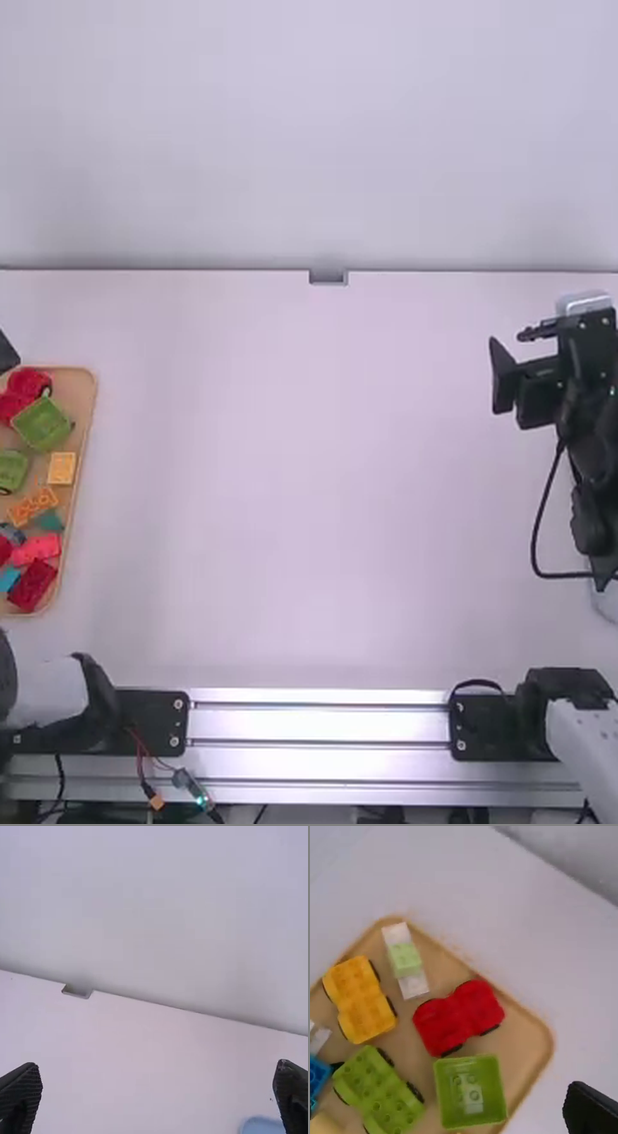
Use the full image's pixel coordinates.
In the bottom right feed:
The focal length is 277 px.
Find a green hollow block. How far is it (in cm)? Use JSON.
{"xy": [470, 1091], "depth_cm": 27.9}
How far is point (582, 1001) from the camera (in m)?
0.346
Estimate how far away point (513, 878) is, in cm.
39.9
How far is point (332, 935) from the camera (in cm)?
36.7
